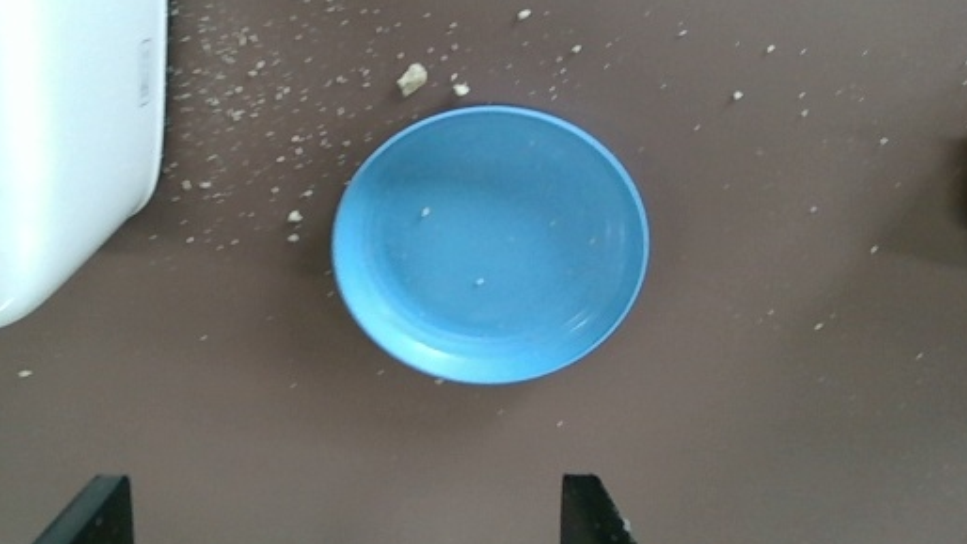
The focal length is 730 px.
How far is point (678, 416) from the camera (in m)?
0.535
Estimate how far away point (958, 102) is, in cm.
42.1
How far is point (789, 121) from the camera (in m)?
0.433
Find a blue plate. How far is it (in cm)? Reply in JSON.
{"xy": [493, 241], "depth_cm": 47.5}
